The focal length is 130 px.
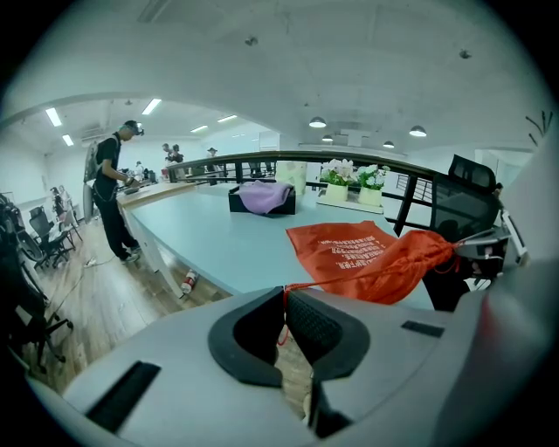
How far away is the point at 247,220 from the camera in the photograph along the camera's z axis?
1.341 feet

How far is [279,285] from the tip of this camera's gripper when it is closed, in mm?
97

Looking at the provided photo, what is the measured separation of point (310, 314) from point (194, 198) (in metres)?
0.791

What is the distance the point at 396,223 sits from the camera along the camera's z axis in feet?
2.558

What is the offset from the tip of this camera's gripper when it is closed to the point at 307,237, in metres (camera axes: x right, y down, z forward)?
(0.053, -0.018, 0.178)

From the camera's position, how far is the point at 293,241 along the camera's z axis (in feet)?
0.969

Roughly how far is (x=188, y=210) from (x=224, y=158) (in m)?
0.897

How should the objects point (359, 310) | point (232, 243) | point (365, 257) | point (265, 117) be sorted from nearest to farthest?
point (359, 310) → point (365, 257) → point (232, 243) → point (265, 117)

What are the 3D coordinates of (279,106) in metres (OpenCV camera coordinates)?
(-0.020, -3.467, 3.191)

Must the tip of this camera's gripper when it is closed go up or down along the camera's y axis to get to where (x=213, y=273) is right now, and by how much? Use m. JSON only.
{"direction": "down", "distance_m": 0.038}

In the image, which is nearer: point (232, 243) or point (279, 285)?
point (279, 285)

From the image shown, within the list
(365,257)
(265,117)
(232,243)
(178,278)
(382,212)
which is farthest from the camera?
(265,117)

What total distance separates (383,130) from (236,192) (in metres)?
6.005

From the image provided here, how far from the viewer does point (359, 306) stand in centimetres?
6.4

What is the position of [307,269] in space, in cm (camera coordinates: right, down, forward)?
(4.7, 8.4, 22.2)

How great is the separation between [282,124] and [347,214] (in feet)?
16.215

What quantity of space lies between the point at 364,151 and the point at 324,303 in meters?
7.136

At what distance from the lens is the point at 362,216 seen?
1.537 feet

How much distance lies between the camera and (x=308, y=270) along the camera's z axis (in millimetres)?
219

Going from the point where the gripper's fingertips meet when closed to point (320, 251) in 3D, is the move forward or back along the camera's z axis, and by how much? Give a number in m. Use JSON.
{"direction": "forward", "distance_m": 0.131}

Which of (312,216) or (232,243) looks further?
(312,216)

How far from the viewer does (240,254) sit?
26.0cm

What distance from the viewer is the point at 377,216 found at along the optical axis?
1.550ft

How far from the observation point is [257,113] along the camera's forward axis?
9.774ft

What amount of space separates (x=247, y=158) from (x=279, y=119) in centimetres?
391.9

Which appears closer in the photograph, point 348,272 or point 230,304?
point 230,304

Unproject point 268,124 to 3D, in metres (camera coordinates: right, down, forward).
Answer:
(-0.381, -3.101, 3.621)
